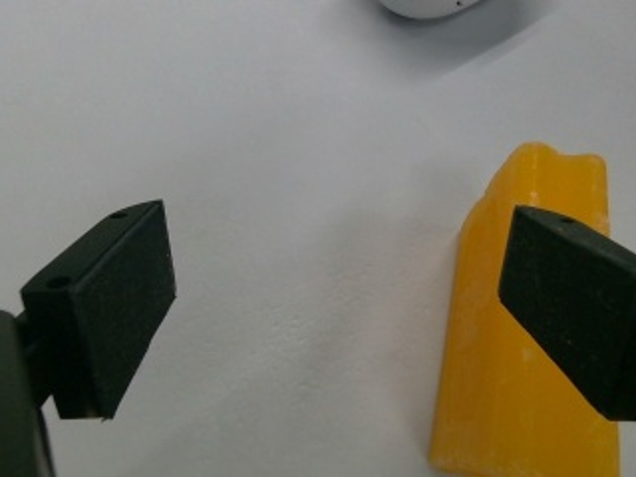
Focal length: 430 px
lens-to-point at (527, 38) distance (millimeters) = 270
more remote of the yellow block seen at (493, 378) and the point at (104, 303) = yellow block seen at (493, 378)
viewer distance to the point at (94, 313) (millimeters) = 71
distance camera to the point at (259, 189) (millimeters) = 214
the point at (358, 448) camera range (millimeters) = 166
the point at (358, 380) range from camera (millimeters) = 177
